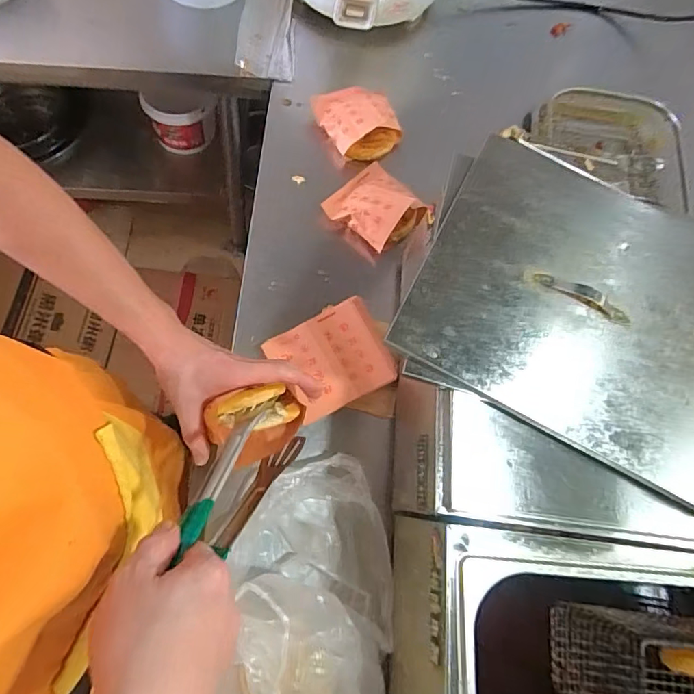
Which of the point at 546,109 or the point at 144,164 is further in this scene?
the point at 144,164

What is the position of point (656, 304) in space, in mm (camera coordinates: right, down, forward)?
(279, -42, 495)

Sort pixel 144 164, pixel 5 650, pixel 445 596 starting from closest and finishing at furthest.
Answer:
pixel 5 650
pixel 445 596
pixel 144 164

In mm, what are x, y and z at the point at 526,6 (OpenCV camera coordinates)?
(293, -578, 846)

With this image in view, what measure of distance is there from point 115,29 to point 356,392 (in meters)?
0.72

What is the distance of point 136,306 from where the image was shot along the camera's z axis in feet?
1.41

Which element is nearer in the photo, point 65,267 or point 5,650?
point 5,650

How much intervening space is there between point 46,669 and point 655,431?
50.0 centimetres

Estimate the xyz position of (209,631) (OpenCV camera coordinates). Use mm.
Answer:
(-77, 153, 261)

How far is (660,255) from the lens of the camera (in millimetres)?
507

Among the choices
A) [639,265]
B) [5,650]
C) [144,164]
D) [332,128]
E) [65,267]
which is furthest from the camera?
[144,164]

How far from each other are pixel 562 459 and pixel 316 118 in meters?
0.58

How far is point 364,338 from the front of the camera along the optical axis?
2.119ft

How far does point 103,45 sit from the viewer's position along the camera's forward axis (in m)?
0.71

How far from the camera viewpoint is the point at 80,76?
728mm

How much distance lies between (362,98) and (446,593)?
65.0cm

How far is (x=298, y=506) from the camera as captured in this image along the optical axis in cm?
58.8

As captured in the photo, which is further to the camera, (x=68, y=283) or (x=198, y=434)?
(x=198, y=434)

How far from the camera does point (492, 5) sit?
84.3 cm

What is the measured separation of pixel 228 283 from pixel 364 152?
820mm

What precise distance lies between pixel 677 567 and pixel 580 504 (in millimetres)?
92

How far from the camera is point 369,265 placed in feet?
2.31

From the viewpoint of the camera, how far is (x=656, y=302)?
1.622ft
